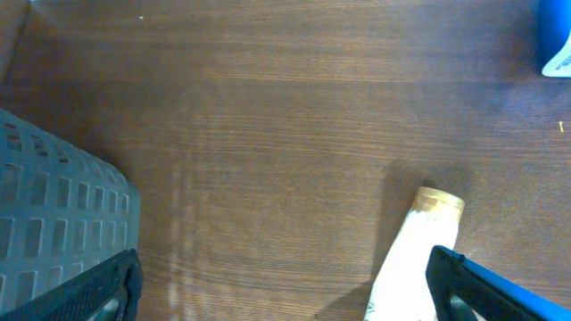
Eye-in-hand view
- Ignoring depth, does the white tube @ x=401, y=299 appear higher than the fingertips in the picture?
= no
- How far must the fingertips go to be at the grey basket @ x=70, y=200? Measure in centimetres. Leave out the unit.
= 23.6
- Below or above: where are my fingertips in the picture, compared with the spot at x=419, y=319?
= above
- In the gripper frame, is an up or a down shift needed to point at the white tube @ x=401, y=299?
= down
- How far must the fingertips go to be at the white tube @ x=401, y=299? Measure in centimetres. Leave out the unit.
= 26.0
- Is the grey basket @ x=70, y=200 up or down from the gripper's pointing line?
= down
